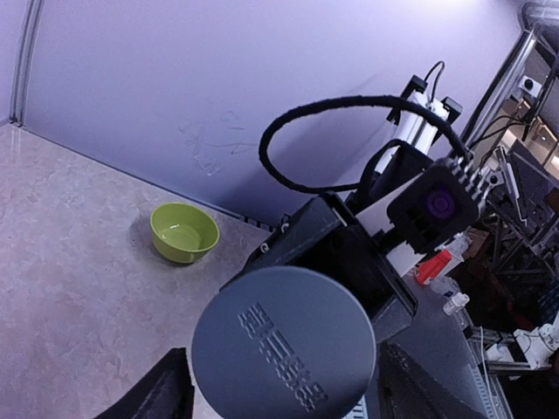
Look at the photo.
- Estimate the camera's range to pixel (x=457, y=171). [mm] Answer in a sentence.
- Looking through the camera, pixel (x=457, y=171) is about 128 mm away.
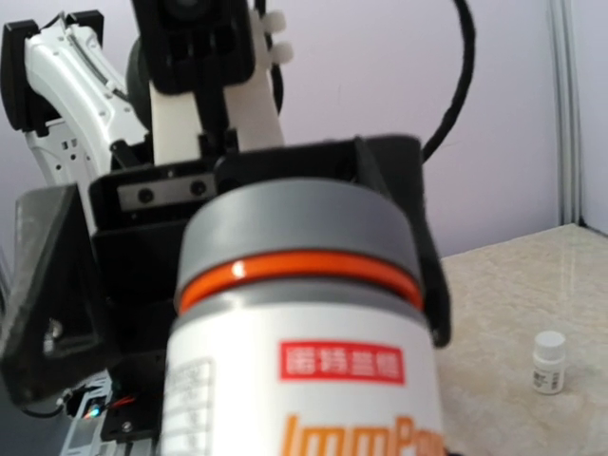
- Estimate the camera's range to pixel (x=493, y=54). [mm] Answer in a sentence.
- Looking through the camera, pixel (x=493, y=54) is about 763 mm away.
